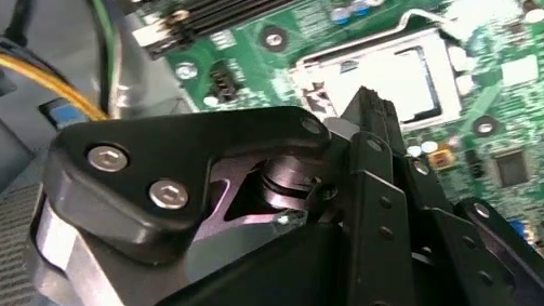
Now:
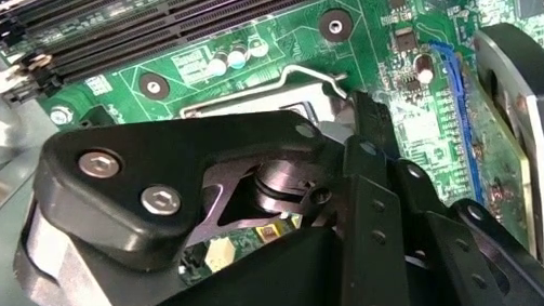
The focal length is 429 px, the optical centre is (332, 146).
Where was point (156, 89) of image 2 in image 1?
[277, 41]
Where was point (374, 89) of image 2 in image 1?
[479, 33]
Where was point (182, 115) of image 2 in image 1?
[299, 65]
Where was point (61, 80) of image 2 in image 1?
[195, 34]
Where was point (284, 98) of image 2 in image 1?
[400, 44]
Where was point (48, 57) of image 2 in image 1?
[185, 13]
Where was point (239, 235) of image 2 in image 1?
hidden
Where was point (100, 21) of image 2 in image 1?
out of view
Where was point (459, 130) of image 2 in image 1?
out of view
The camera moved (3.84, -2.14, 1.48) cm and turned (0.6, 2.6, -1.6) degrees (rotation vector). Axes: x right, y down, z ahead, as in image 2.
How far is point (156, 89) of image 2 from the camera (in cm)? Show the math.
Match in image 1: (277, 41)
Lens distortion: small
With the camera's turn undone = (277, 41) rotated by (-0.6, -2.6, 1.6) degrees = (260, 43)
Parallax in x = 260 - 156 = 104 px
Pixels from centre = 260 - 332 = -72 px
Depth = (focal length × move right - pixels from centre × move ahead) / parallax = (429 × 3.84 - (-72) × 1.48) / 104 = (1647.36 - (-106.56)) / 104 = 1753.92 / 104 = 16.9 cm
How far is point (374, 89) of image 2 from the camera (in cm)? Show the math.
Match in image 1: (479, 33)
Lens distortion: small
With the camera's turn undone = (479, 33) rotated by (-0.6, -2.6, 1.6) degrees = (460, 43)
Parallax in x = 460 - 374 = 86 px
Pixels from centre = 460 - 332 = 128 px
Depth = (focal length × move right - pixels from centre × move ahead) / parallax = (429 × 3.84 - 128 × 1.48) / 86 = (1647.36 - 189.44) / 86 = 1457.92 / 86 = 17.0 cm
